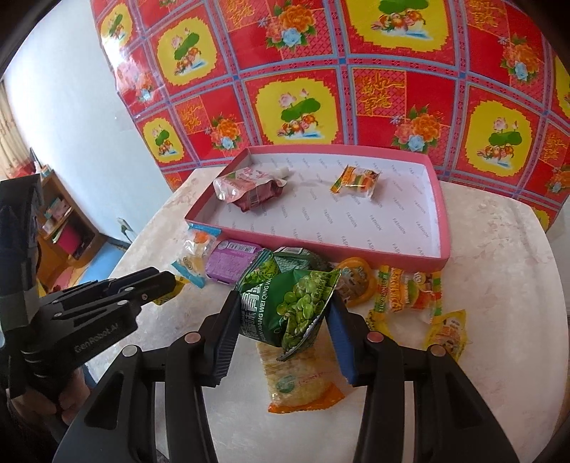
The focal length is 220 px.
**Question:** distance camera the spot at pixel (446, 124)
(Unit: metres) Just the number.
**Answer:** 0.192

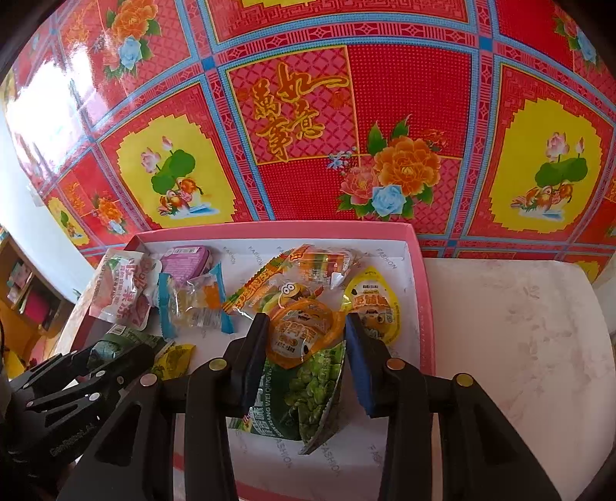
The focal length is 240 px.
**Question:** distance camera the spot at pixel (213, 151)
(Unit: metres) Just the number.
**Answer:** 0.138

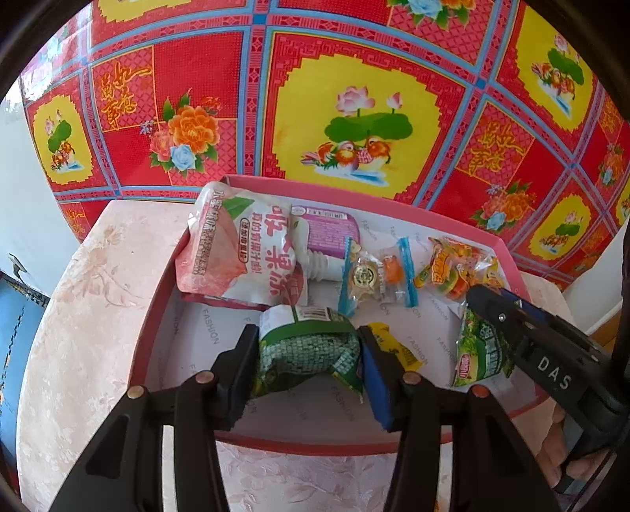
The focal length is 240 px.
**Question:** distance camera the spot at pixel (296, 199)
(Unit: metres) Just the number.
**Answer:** 0.189

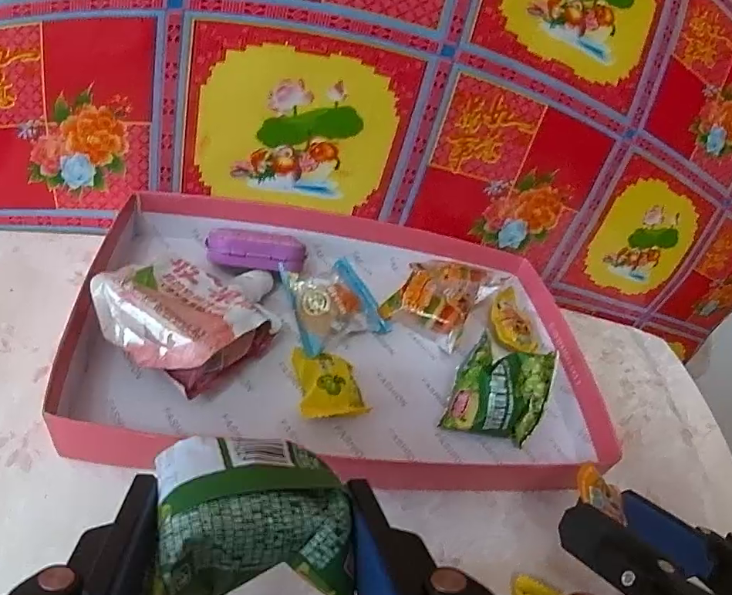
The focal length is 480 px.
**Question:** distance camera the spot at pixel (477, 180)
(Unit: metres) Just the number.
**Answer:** 0.304

